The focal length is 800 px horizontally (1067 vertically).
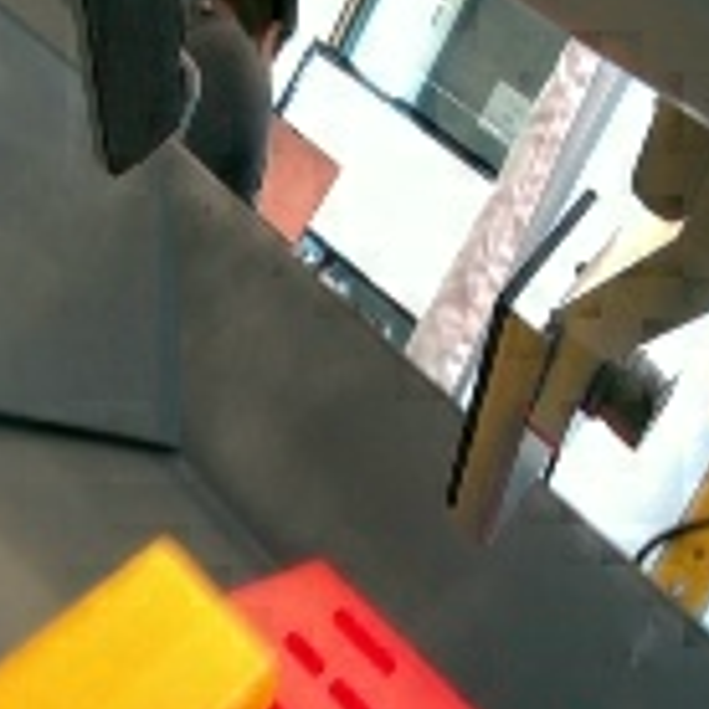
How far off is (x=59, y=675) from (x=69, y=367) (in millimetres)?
373

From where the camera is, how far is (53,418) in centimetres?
47.4

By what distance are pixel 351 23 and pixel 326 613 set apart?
8.859 feet

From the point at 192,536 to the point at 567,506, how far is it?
247 mm

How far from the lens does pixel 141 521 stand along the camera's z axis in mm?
471

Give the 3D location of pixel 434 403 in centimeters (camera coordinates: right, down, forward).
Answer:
(5.5, 2.7, 57.7)

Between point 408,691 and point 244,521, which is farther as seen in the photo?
point 244,521

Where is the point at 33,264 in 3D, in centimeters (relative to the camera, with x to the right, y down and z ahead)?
(-20.0, -4.2, 48.4)

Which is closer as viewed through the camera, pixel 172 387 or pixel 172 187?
pixel 172 387

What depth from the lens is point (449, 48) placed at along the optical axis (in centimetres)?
394.1

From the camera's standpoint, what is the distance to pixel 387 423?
580 mm

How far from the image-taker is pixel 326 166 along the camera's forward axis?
7.504ft

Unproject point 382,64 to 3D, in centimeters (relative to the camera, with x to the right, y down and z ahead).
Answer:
(12.5, -104.8, 401.8)

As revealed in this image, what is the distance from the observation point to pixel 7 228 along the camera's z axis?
46.7 centimetres

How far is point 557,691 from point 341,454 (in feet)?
0.61

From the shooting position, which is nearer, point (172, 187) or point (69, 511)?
point (69, 511)

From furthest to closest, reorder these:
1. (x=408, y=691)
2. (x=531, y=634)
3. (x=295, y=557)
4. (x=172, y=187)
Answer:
(x=172, y=187) → (x=295, y=557) → (x=531, y=634) → (x=408, y=691)

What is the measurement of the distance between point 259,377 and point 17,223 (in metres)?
0.20

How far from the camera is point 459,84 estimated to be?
390.8 centimetres

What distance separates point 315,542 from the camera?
568 millimetres

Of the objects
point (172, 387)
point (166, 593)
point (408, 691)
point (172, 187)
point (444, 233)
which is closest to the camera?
point (166, 593)

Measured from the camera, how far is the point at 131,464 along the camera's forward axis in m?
0.53

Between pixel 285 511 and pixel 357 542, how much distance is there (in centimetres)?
5.6
